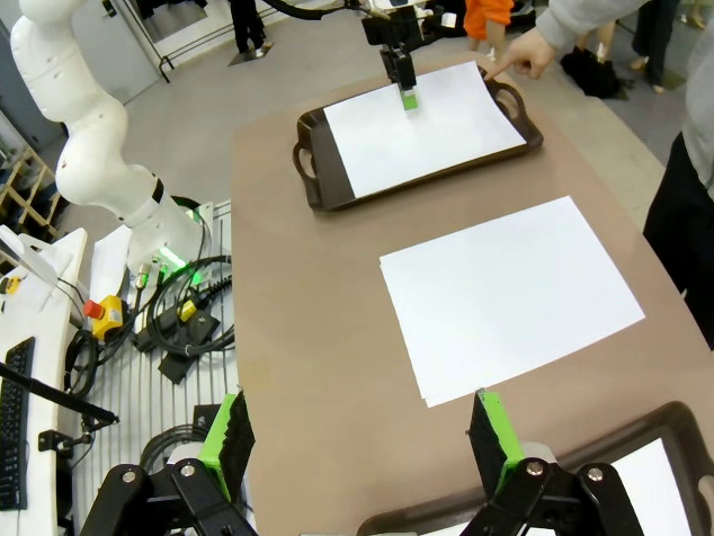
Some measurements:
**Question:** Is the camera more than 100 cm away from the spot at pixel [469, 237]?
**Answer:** no

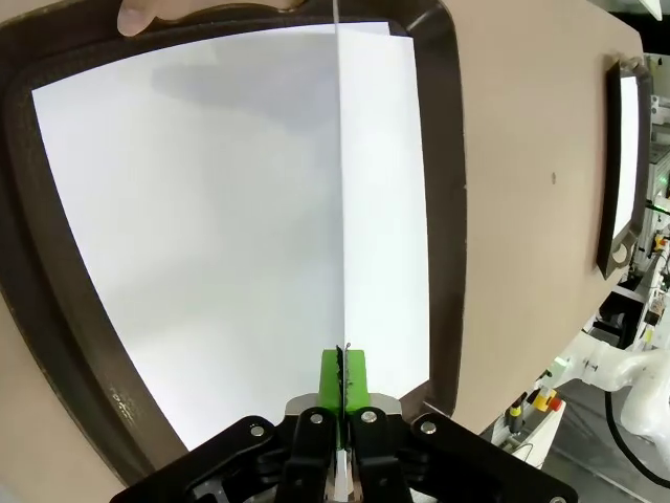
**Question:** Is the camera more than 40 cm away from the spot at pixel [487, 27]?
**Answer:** no

